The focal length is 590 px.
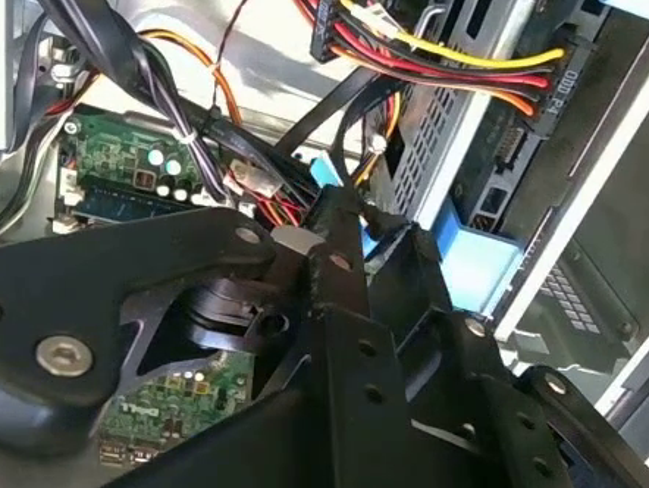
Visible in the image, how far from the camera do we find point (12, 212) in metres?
0.31

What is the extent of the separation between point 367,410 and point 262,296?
0.122 feet

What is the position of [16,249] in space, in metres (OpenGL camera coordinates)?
(-0.042, -0.001, -0.081)

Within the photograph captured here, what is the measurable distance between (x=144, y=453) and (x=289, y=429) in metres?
0.38

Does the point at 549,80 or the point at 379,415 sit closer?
the point at 379,415

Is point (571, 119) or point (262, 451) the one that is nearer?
point (262, 451)

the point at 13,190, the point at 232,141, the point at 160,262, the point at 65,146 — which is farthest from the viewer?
the point at 13,190

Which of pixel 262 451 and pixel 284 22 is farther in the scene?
pixel 284 22

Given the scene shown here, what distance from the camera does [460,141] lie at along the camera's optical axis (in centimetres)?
16.4

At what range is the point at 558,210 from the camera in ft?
0.56

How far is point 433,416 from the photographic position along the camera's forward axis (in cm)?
10.6

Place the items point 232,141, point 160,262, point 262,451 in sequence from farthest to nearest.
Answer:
point 232,141, point 160,262, point 262,451

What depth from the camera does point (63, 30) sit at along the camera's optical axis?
18.1 cm

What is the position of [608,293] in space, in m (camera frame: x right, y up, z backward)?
(0.118, -0.021, -0.239)

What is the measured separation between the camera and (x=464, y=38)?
0.19 metres

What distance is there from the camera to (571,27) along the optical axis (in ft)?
0.47

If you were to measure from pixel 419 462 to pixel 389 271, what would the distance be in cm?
7.9

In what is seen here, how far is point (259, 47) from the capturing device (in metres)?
0.29

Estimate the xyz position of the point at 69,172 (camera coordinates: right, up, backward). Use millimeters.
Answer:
(-132, 37, -305)

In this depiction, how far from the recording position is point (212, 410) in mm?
401

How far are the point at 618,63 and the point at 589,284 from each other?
0.12 m

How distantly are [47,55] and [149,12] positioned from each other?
0.188 feet
